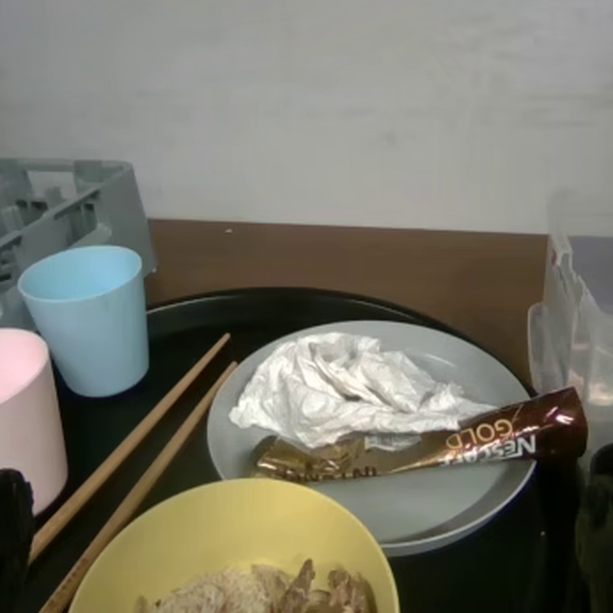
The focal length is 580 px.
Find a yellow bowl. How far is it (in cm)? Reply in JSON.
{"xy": [238, 523], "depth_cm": 25.5}
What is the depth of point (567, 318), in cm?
31.3
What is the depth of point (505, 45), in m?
0.513
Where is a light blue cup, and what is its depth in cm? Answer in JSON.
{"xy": [71, 309], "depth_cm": 33.3}
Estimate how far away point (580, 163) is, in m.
0.548
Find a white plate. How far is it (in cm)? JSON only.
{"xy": [422, 507], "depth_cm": 29.3}
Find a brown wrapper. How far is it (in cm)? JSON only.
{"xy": [537, 427], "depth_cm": 27.2}
